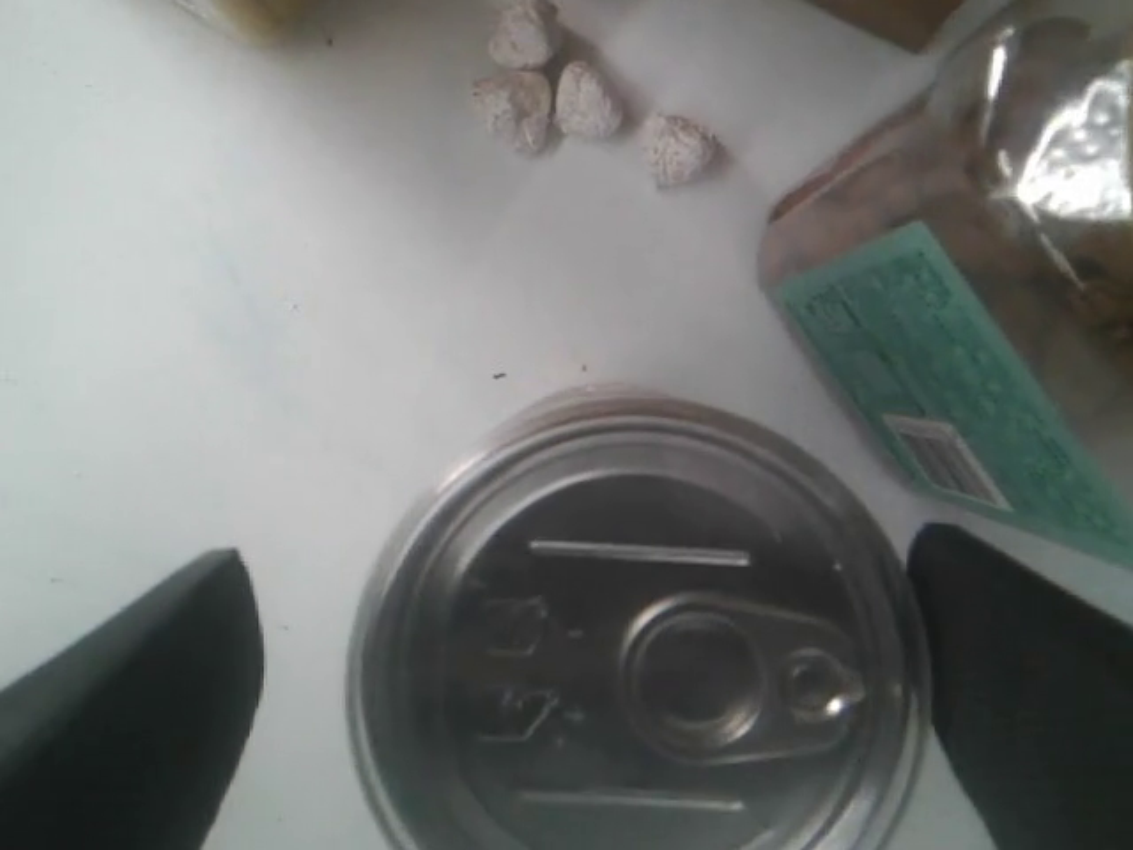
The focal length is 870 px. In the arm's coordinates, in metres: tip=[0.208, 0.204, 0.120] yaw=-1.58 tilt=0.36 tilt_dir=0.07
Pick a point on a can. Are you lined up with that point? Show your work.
Can: at (639, 656)
Where the gripper would land: (560, 616)
Gap right in the image ≈ 0.010 m
Gap up in the image ≈ -0.001 m
Image right, in the arm's axes = (cos(yaw), sin(yaw)) = (cos(-1.58), sin(-1.58)) = (-0.009, -1.000)
Image up, in the arm's axes = (-sin(yaw), cos(yaw)) = (1.000, -0.009)
Move = gap right * image right + gap up * image up = 0.010 * (-0.009, -1.000) + (-0.001) * (1.000, -0.009) = (-0.001, -0.010) m
Goal = tip + move = (0.208, 0.204) + (-0.001, -0.010) = (0.207, 0.194) m
Distance to move = sqrt((-0.001)^2 + (-0.010)^2) = 0.010 m
Lined up (within 0.02 m)? 0.010 < 0.02, so yes
